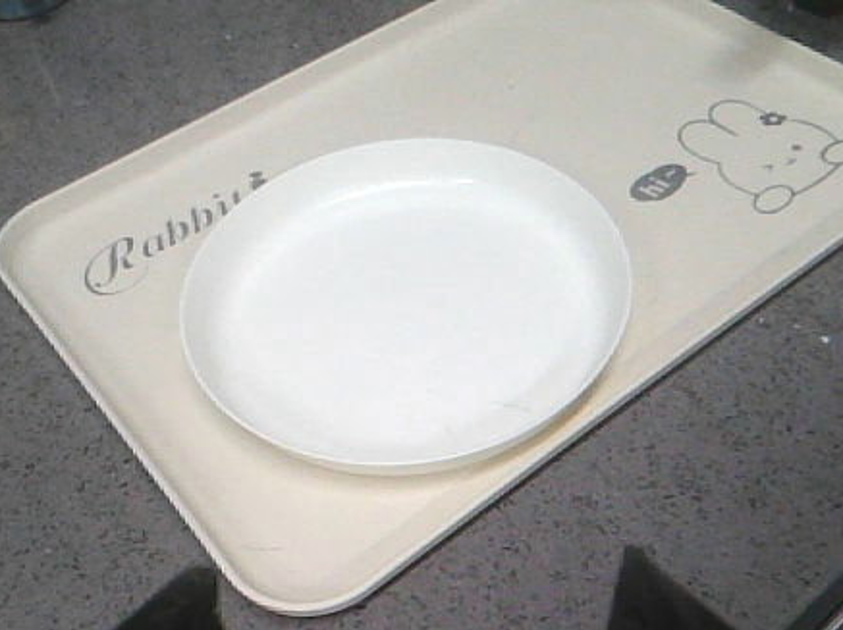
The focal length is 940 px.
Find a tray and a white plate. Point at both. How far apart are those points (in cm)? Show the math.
Tray: at (732, 149), depth ≈ 44.3 cm
White plate: at (407, 303), depth ≈ 39.9 cm
Difference across the image ≈ 16.9 cm
Depth difference = 44.3 - 39.9 = 4.4 cm
Distance = √(difference across the image² + depth difference²) = √(16.9² + 4.4²) = 17.5 cm
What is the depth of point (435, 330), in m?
0.39
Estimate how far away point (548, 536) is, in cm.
33.3
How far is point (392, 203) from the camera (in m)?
0.43
